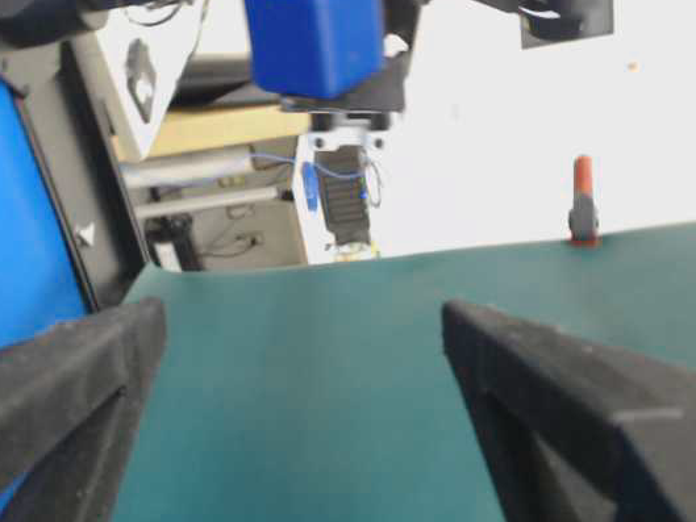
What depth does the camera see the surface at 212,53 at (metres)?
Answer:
2.249 metres
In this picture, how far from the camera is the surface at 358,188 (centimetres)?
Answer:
237.8 centimetres
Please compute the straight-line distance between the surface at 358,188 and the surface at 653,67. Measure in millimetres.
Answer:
1012 millimetres
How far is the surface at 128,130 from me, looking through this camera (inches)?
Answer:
43.7 inches
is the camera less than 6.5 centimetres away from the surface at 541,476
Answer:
Nope
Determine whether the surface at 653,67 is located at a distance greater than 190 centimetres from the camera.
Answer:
Yep
